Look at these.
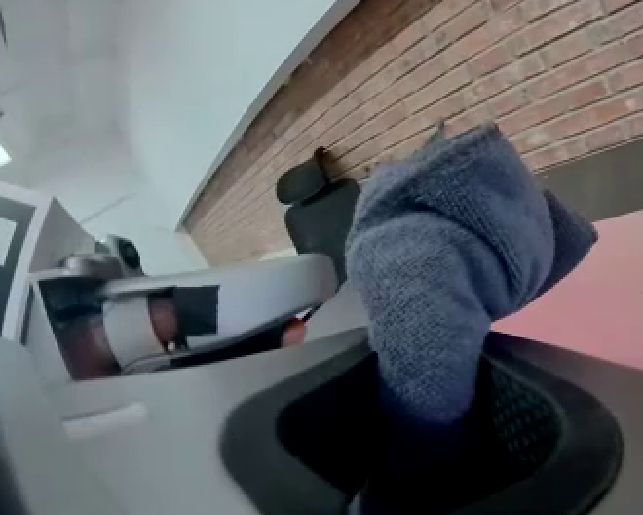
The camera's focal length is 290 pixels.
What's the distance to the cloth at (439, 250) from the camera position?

6.2 cm

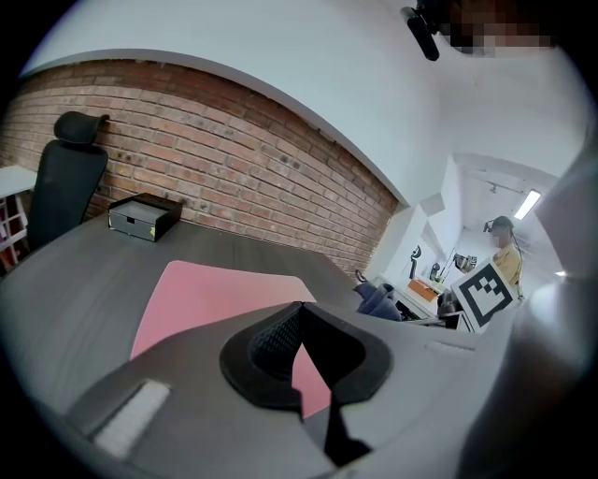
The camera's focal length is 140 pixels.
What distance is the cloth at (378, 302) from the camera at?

17.4 cm

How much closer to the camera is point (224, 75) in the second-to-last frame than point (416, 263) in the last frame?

41.4 cm

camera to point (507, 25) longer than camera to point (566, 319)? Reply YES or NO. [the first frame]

YES

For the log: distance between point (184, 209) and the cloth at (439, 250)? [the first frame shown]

330.7 cm

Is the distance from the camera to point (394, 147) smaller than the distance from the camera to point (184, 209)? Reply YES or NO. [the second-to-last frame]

YES

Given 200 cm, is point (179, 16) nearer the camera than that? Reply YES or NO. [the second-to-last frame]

YES

